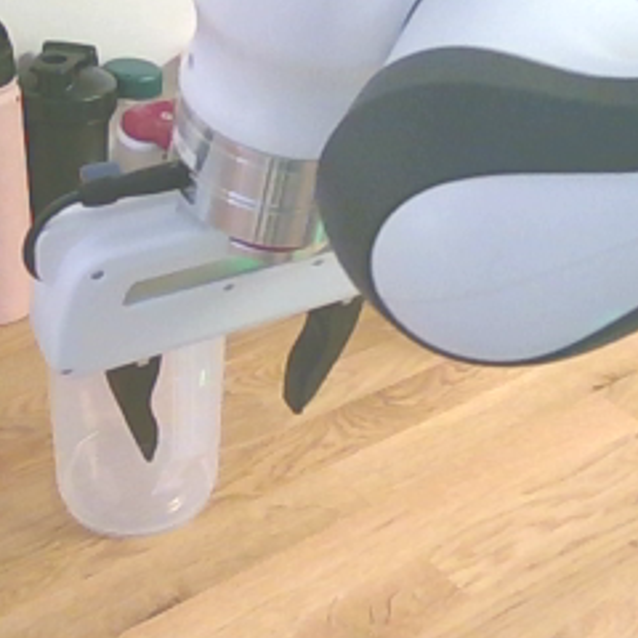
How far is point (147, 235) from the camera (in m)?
0.412
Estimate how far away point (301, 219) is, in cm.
40.4
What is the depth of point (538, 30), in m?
0.293
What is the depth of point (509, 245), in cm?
26.7
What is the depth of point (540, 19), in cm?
29.8
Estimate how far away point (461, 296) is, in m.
0.279
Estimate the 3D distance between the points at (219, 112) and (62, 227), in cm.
8.0
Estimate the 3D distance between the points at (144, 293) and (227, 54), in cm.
12.0
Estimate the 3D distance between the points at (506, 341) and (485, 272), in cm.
2.7
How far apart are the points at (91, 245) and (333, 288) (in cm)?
13.2
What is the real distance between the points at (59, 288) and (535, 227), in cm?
21.6
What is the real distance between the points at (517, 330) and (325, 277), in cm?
20.4
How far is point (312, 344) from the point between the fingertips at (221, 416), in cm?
6.9
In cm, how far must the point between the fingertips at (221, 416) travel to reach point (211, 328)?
10.7
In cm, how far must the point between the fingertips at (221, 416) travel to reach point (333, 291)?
11.4
